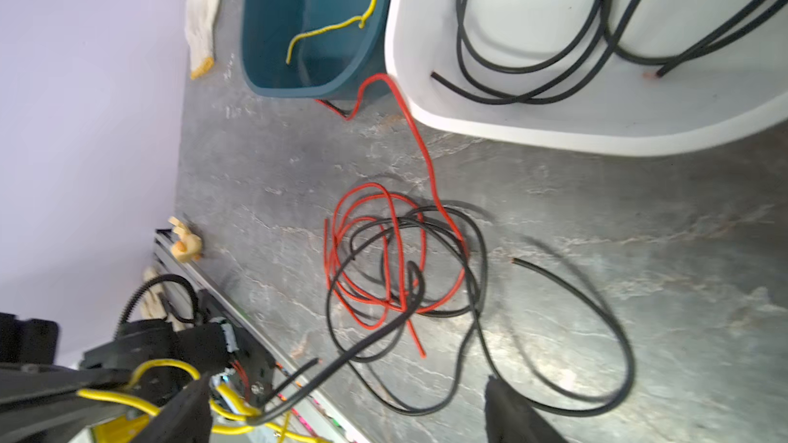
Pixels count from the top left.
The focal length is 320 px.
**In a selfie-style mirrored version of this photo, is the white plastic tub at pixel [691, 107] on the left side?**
Yes

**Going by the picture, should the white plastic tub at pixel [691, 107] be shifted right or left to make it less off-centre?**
Left

